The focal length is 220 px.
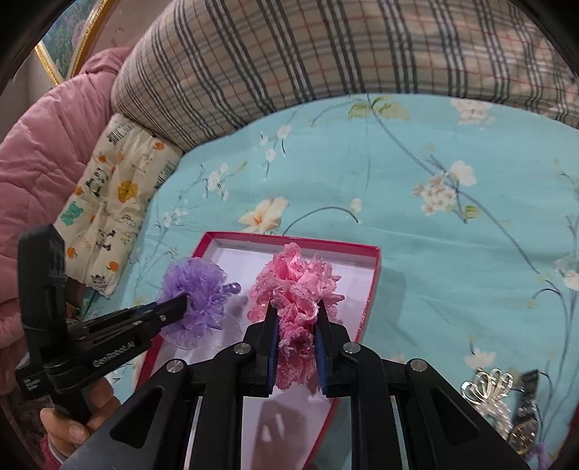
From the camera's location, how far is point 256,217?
0.274m

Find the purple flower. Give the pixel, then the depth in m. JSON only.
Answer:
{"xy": [195, 289], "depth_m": 0.178}

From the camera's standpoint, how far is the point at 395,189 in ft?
0.666

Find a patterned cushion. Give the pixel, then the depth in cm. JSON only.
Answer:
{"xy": [109, 203], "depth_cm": 41.3}

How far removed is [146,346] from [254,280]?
13.6 centimetres

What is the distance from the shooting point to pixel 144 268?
350mm

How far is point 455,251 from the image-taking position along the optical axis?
0.160 m

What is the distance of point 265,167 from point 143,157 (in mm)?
372

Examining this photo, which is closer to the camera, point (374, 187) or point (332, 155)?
point (374, 187)

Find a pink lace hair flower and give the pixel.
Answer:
(297, 286)

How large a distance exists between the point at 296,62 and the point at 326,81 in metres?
0.055

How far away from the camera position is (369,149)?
225 millimetres

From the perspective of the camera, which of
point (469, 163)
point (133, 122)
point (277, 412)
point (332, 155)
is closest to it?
point (277, 412)

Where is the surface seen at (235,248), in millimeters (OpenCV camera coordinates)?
(-71, 1, 263)

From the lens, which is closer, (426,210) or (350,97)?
(426,210)

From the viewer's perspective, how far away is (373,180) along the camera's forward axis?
21.6 cm

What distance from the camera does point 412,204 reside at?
0.192 metres

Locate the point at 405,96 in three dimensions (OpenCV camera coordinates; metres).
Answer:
(0.148, -0.202, 0.217)

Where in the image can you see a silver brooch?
[489, 387]

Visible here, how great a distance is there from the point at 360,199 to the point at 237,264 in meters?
0.153

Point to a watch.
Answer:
(525, 423)

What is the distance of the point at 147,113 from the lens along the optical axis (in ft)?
1.248
